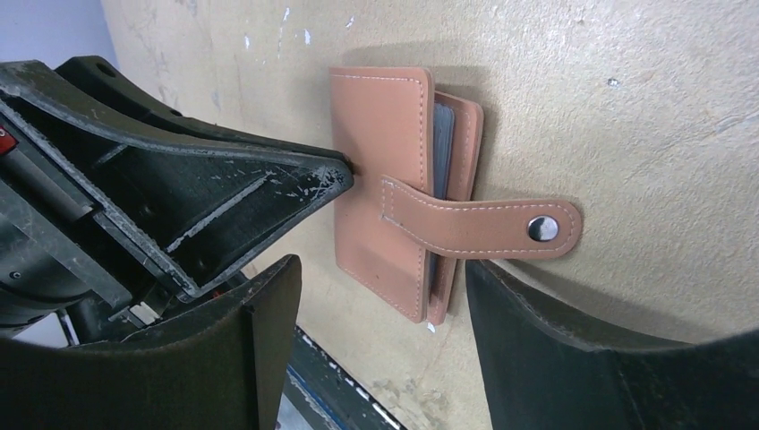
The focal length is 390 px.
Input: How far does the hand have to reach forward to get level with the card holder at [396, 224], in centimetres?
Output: 1.7 cm
